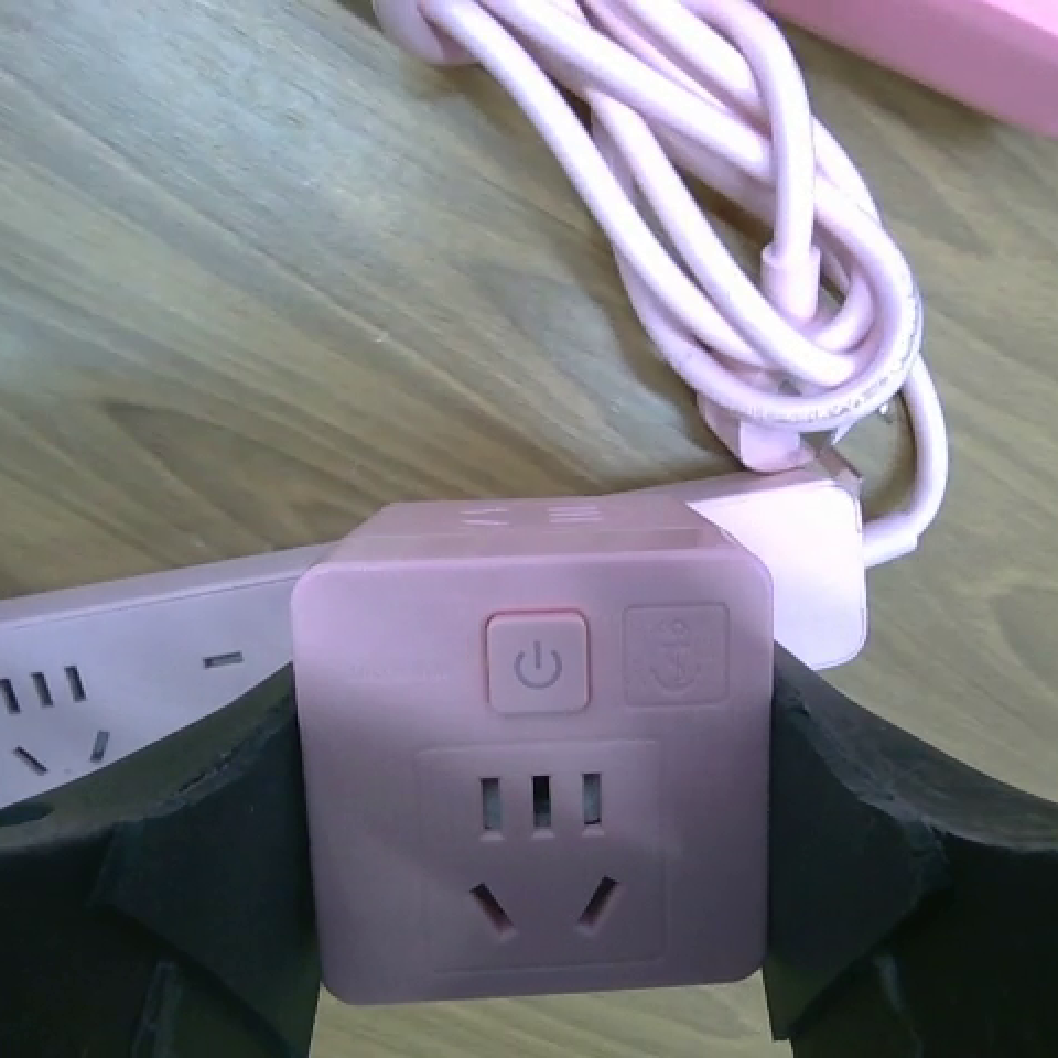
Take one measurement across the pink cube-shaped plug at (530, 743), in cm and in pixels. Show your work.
True span: about 5.6 cm
Edges: (305, 759), (767, 728)
Span in pixels = sqrt((767 - 305)^2 + (759 - 728)^2) = 463 px
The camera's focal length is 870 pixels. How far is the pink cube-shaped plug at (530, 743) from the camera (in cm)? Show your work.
Depth = focal length * true span / span in pixels = 870 * 5.6 / 463 = 10.5 cm
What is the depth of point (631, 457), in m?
0.203
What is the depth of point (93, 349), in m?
0.180
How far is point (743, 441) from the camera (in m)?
0.184
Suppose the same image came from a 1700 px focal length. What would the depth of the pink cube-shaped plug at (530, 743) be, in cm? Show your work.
Depth = focal length * true span / span in pixels = 1700 * 5.6 / 463 = 20.6 cm
